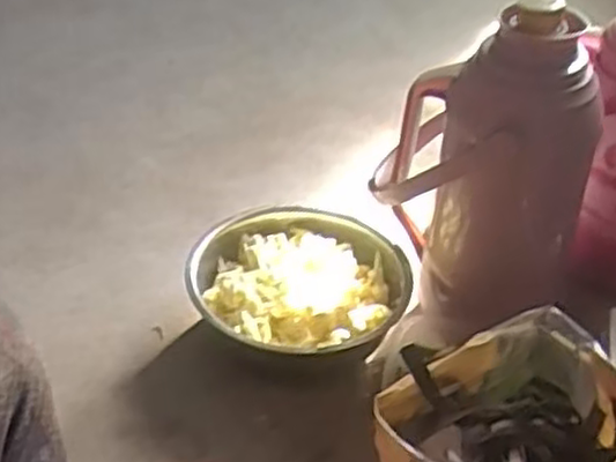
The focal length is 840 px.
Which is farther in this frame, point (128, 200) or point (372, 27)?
point (372, 27)

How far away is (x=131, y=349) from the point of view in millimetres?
934

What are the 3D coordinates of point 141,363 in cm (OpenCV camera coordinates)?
(-18.2, 14.4, 92.1)

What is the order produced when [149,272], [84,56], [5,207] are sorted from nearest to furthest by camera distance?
[149,272] → [5,207] → [84,56]

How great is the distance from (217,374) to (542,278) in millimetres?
377

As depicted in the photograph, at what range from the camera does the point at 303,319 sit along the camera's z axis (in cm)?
89.3

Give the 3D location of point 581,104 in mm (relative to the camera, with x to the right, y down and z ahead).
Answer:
(245, -114, 760)

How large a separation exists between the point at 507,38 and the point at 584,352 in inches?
11.32

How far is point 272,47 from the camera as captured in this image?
1540 mm

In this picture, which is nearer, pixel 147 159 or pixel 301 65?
pixel 147 159

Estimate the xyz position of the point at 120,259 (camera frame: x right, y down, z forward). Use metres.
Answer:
(-0.233, 0.035, 1.039)

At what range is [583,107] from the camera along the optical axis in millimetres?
761

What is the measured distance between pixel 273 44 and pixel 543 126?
870 millimetres

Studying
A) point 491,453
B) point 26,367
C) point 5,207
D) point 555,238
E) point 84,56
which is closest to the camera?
point 26,367

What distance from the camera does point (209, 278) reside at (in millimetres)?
972

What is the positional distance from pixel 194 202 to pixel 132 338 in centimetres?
26.5

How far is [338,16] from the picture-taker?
1.621m

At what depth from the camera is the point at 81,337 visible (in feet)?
3.100

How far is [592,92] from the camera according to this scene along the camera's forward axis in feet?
2.518

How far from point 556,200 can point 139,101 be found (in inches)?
30.87

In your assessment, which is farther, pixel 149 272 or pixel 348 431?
pixel 149 272

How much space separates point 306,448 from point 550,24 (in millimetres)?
459

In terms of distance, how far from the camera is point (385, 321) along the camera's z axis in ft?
2.891
